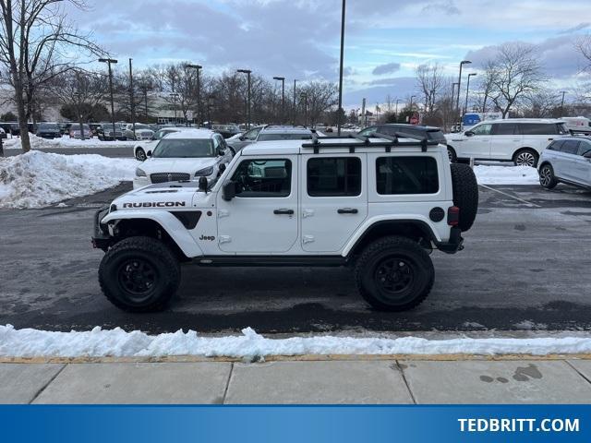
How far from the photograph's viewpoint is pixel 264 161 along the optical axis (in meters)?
5.00

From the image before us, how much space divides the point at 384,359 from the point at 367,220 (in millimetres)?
1562

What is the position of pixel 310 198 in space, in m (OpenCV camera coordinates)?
(0.16, -0.24, 4.97)

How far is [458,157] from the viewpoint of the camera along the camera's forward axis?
19578 millimetres

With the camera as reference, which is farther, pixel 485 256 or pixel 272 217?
pixel 485 256

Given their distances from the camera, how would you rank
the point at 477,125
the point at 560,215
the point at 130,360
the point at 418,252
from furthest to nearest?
1. the point at 477,125
2. the point at 560,215
3. the point at 418,252
4. the point at 130,360

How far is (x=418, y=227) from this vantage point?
5117 millimetres

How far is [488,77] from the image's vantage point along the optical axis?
42812mm

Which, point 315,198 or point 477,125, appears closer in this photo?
point 315,198

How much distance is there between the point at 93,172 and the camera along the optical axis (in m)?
16.0

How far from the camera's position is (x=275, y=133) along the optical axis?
13.7 metres

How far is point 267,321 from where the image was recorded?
4883 millimetres

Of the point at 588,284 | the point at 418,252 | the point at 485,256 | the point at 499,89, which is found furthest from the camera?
the point at 499,89

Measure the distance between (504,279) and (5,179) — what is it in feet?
42.1

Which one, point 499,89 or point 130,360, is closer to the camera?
point 130,360

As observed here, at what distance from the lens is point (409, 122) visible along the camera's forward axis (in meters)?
39.8

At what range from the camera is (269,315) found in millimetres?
5043

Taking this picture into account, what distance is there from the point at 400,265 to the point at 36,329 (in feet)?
12.2

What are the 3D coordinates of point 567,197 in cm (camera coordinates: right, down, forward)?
(740, -64, 1301)

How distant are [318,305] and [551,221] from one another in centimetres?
700

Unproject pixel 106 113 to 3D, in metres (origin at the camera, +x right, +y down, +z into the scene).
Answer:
(-24.57, -14.00, 62.19)

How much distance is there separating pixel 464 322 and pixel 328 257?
1528mm

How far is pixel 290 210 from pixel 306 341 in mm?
1399
